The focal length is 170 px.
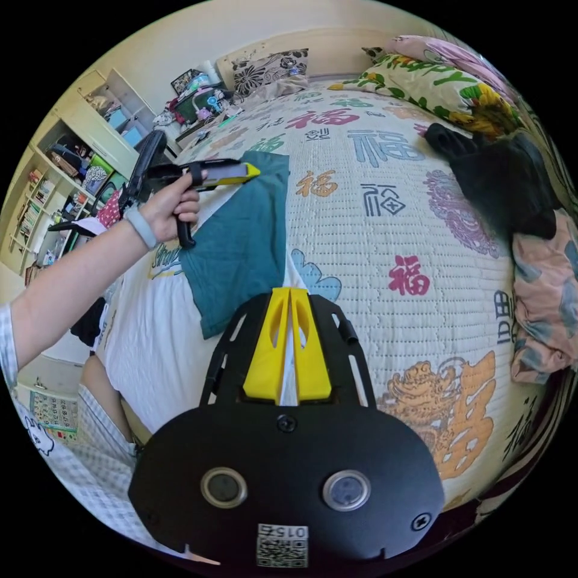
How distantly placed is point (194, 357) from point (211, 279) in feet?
0.379

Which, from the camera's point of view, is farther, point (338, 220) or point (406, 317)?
point (338, 220)

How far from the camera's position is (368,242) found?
183 mm

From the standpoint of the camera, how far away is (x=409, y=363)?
13.2 cm

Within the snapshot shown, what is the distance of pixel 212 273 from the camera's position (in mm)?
235

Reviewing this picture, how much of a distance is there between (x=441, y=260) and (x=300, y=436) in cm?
21.8

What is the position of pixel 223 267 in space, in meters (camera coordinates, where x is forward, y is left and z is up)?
(0.231, 0.096, 0.038)

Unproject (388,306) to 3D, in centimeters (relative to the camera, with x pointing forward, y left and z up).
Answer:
(15.6, -9.9, -1.3)

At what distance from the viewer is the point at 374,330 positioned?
15.4 cm

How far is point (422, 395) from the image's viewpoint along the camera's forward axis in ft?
0.386

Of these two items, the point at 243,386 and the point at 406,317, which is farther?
the point at 406,317

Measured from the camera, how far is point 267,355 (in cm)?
7.3

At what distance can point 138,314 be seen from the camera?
0.290 metres

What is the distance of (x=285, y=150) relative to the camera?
0.292 metres

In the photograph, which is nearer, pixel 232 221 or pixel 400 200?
pixel 400 200

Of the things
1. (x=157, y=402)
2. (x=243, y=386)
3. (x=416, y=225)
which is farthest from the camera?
(x=157, y=402)

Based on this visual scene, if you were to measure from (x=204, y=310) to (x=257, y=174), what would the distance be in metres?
0.259

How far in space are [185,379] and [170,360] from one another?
1.85 inches

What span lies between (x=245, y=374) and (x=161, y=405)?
11.44 inches

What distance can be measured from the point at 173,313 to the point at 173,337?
0.040m

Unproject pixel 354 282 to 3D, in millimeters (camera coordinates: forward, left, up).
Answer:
(174, -69, 12)

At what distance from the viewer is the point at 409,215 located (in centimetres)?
17.4

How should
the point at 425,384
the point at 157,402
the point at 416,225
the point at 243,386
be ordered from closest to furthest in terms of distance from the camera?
the point at 243,386, the point at 425,384, the point at 416,225, the point at 157,402
